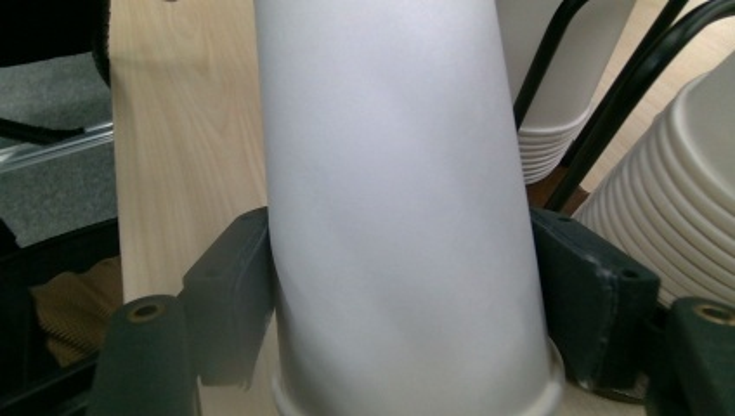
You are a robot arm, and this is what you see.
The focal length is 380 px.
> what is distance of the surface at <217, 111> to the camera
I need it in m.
approximately 0.270 meters
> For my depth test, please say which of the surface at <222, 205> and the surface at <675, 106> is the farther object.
the surface at <222, 205>
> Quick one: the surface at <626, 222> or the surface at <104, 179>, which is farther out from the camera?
the surface at <104, 179>
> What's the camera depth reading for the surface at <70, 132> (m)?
approximately 1.081 meters
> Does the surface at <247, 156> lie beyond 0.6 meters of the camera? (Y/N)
N
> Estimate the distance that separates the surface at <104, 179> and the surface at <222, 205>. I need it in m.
approximately 1.007 meters
